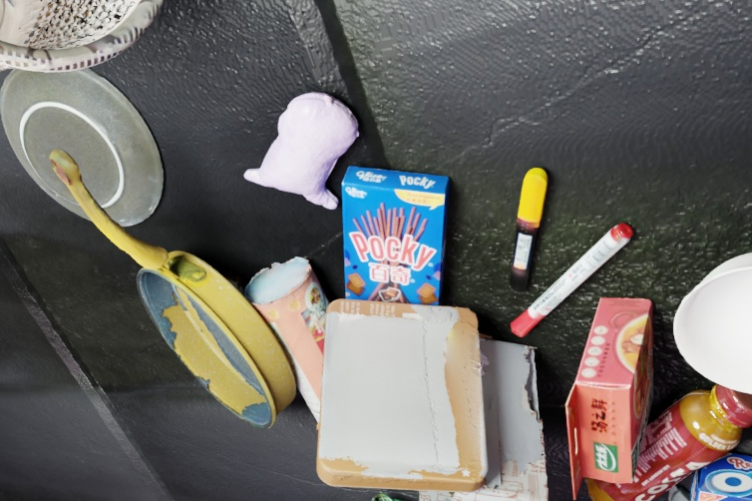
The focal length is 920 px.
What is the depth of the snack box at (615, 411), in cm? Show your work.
Endpoints: (620, 298), (598, 481)
Real size ≈ 14.8 cm
Apparent size = √((620 − 598)² + (481 − 298)²) = 184 px
Depth = focal length × real size / apparent size = 920 × 14.8 / 184 = 74.0 cm
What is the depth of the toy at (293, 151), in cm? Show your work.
Endpoints: (323, 93), (289, 193)
Real size ≈ 8.6 cm
Apparent size = √((323 − 289)² + (193 − 93)²) = 106 px
Depth = focal length × real size / apparent size = 920 × 8.6 / 106 = 74.6 cm
